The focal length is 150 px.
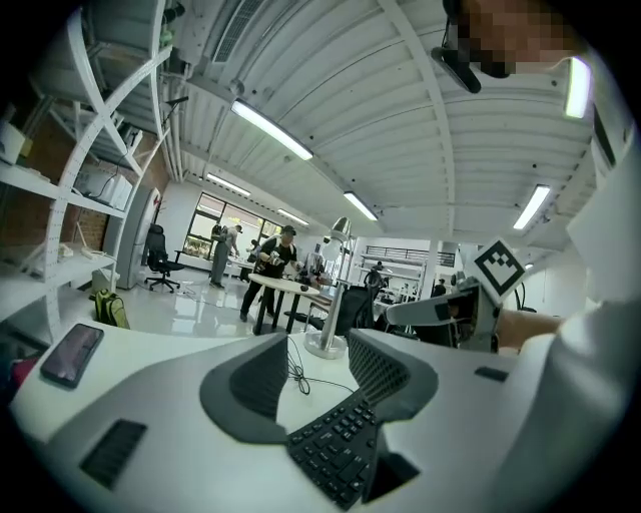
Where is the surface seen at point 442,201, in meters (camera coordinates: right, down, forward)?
(2.441, -1.099, 2.452)

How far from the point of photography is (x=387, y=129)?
1496 millimetres

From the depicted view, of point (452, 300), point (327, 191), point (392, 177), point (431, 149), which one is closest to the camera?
point (452, 300)

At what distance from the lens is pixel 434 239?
3.538 metres

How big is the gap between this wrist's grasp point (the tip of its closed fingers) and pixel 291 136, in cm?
219.5

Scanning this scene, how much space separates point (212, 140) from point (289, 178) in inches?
72.91

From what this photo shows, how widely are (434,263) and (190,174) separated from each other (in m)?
7.515

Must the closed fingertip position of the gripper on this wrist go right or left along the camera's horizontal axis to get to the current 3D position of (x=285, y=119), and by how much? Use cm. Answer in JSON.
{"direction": "left", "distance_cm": 50.2}

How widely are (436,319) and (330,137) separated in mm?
2534

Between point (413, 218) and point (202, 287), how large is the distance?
530.8 centimetres

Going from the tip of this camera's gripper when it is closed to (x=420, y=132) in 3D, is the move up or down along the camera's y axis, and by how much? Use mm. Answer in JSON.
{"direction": "up", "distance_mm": 1594}

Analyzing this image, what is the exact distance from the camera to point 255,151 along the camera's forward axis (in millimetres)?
2451

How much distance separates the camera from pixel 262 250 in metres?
2.098

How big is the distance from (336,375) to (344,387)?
0.157 ft

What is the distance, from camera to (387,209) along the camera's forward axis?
137.27 inches

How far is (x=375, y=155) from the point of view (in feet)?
6.619

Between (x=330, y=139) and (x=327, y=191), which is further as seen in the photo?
(x=327, y=191)

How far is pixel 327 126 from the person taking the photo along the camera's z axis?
170.2 centimetres

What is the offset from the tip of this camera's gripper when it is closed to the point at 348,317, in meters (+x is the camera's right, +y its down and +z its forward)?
(0.304, 0.642, 1.527)

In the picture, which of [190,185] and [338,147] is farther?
[190,185]

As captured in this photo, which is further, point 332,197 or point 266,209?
point 266,209

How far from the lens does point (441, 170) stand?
178.6 cm

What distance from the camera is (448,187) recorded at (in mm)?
2052

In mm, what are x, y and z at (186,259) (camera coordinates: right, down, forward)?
(-4093, 79, 3714)

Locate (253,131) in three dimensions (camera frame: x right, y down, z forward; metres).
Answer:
(-1.098, -2.052, 1.935)

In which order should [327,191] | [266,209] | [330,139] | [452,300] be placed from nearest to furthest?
[452,300]
[330,139]
[327,191]
[266,209]

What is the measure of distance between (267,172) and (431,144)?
3.231 metres
